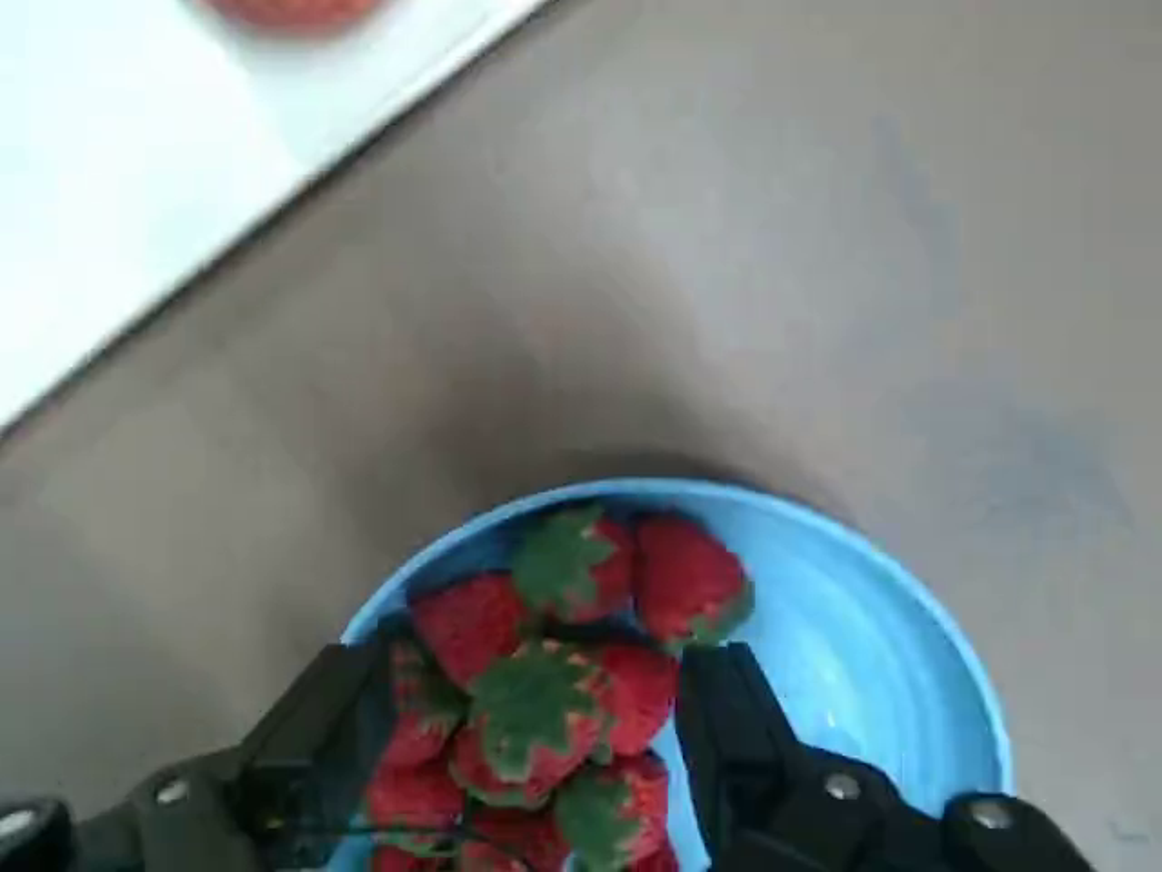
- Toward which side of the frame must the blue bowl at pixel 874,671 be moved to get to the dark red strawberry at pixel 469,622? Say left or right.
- Left.
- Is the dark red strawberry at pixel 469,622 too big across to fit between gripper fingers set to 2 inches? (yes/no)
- No.
